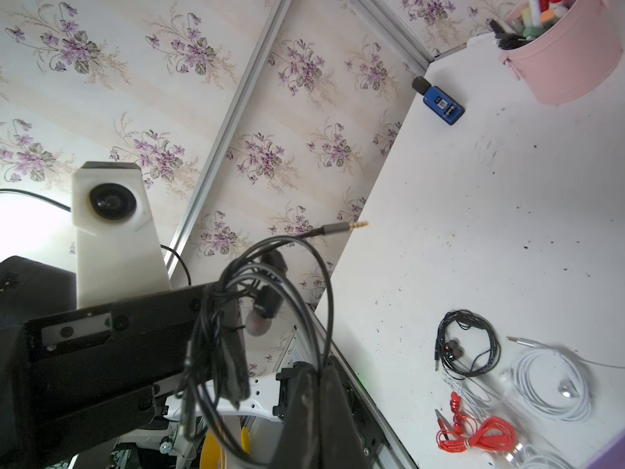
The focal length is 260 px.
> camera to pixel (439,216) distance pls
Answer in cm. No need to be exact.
Roughly 49 centimeters.
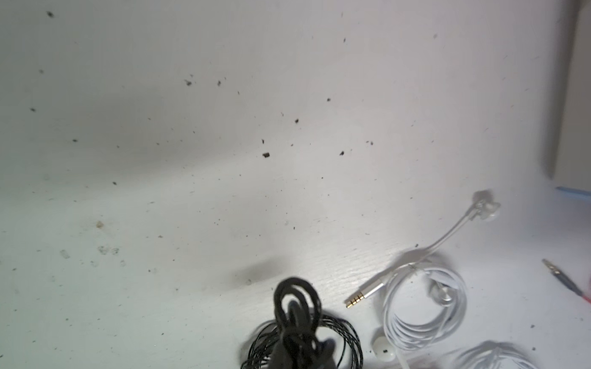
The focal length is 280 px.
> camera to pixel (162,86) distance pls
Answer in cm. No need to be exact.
Roughly 17 centimeters.
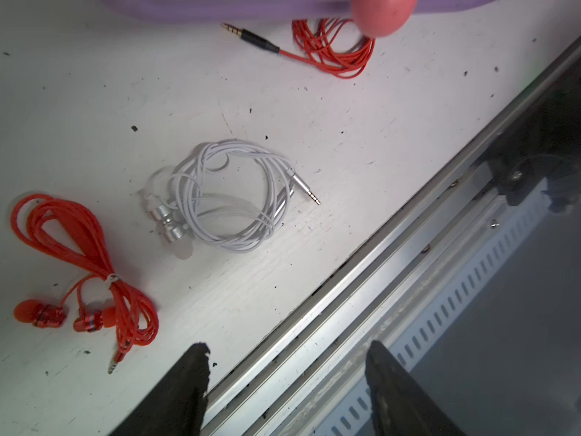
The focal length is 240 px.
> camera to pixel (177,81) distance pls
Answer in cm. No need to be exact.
Roughly 16 centimeters.
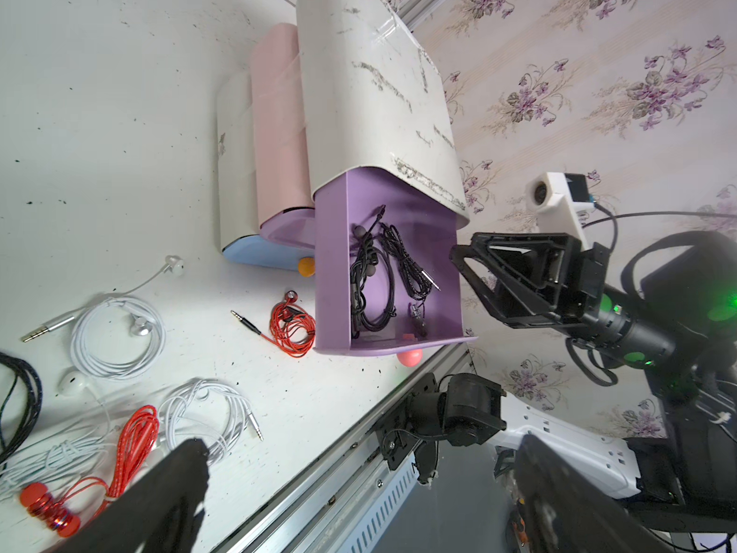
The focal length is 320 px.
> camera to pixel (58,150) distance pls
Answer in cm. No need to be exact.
Roughly 27 centimeters.
